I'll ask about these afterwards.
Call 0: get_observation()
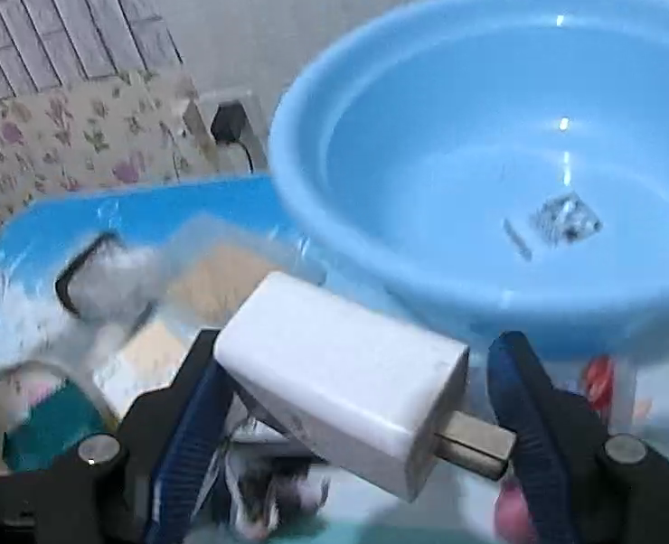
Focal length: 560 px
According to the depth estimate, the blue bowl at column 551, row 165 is 301 millimetres from the camera.
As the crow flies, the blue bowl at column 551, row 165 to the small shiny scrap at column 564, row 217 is 37 millimetres.
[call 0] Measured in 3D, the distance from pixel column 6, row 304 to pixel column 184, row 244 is 183 millimetres.
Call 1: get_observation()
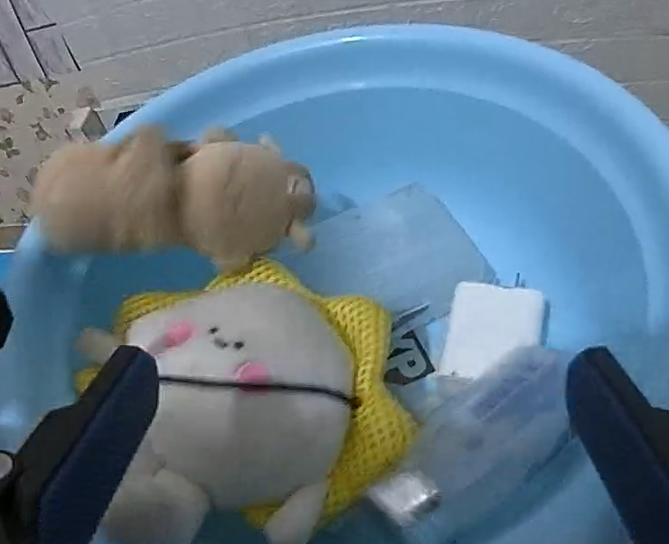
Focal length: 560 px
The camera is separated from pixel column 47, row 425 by 84 millimetres.
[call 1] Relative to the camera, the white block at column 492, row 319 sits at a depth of 215 millimetres.
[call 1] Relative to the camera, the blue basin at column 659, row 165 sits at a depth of 159 millimetres.
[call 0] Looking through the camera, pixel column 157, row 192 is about 421 millimetres away.
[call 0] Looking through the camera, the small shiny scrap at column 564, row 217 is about 282 millimetres away.
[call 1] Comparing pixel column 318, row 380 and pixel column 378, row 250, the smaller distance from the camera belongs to pixel column 318, row 380.
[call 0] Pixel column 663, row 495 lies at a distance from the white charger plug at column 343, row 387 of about 55 millimetres.
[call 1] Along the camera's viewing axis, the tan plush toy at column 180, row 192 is 204 millimetres out.
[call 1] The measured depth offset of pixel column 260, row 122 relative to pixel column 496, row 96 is 38 millimetres.
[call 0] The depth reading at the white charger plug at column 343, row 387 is 94 millimetres.
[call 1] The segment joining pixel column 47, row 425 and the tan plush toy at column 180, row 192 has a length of 133 millimetres.
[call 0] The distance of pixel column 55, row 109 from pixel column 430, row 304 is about 1084 millimetres.
